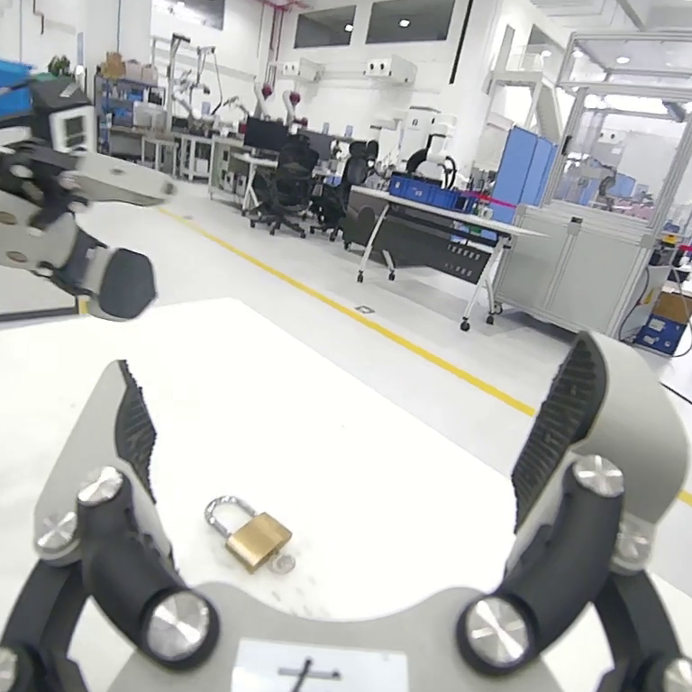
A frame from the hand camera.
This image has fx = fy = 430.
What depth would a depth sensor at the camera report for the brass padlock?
Approximately 35.4 cm.
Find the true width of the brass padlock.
Approximately 3.7 cm.
